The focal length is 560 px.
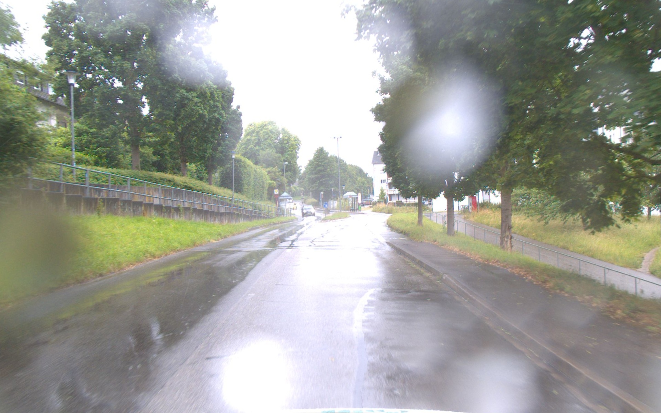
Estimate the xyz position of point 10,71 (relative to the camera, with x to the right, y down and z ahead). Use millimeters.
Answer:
(-6220, -2397, 10638)

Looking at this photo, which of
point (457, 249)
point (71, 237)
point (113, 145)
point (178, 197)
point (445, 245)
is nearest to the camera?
point (71, 237)

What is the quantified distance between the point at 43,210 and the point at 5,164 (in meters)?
5.68

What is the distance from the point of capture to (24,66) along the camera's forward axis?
10.7 metres

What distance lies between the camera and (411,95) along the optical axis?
78.3ft

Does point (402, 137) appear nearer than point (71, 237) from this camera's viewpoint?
No

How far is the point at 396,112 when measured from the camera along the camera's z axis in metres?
25.7

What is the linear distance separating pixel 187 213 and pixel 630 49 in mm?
22199

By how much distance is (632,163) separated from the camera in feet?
36.5

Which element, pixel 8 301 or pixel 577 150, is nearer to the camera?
pixel 8 301

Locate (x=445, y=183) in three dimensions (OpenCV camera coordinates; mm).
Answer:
(5270, -916, 26745)

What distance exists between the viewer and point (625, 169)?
10749mm

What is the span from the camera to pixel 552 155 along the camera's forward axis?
10.5 m

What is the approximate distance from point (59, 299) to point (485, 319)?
22.6ft

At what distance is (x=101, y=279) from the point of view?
11.6 meters

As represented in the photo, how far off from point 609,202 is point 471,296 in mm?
4266

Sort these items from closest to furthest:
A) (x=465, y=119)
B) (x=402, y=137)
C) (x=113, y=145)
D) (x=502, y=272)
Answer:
(x=465, y=119) < (x=502, y=272) < (x=402, y=137) < (x=113, y=145)

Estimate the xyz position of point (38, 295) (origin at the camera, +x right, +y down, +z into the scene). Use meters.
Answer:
(-4.89, 1.44, 9.12)

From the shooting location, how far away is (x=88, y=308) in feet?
35.6

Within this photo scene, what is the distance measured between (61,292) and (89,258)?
2385 mm

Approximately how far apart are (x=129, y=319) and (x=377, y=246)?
12808 millimetres

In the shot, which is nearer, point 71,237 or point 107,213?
point 71,237

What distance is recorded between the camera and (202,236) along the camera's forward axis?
22129 mm
